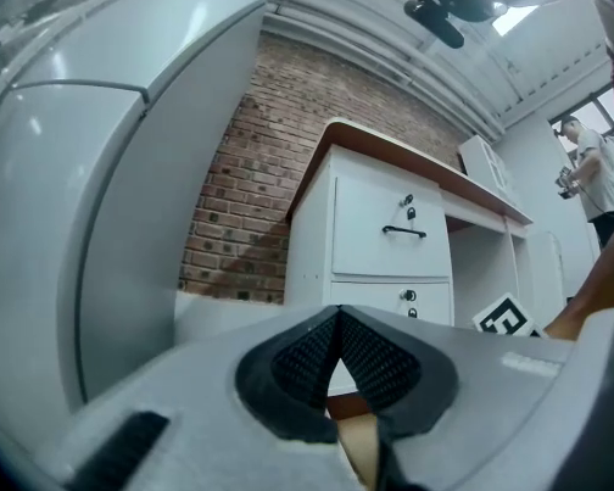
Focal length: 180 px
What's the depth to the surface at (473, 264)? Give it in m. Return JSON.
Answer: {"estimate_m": 0.687}
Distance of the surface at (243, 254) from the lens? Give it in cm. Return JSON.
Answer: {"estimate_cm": 77.2}
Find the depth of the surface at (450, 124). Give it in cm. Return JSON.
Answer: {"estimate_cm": 161.6}
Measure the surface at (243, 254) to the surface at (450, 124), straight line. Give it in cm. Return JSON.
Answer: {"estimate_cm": 274.3}
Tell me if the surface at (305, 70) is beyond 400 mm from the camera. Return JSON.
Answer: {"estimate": true}
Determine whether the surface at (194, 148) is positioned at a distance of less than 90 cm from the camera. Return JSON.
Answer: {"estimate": true}
